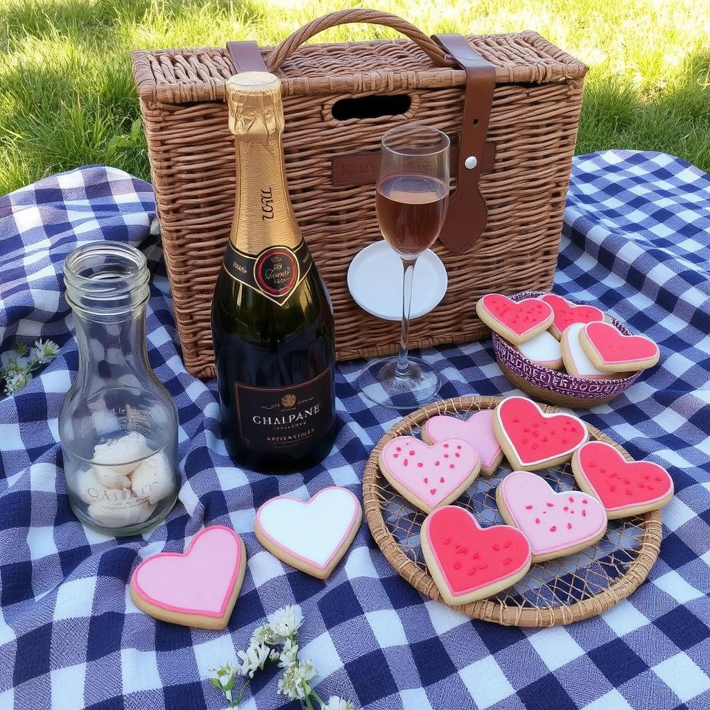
the champagne bottle real-world length ... 32.3 centimeters.
straight-line distance the woven round tray located at [543, 579] to the glass jar located at [116, 396] ... 36.4 centimeters.
the champagne flute distance to camera ... 93.4 centimeters.
the wicker picnic basket breadth ... 36.9 centimeters.
the basket lid longest dimension ... 38.2 centimeters.
estimated width of the woven round tray ... 22.5 centimeters.
the champagne flute measured length ... 23.1 centimeters.
the glass jar length estimate ... 23.0 centimeters.
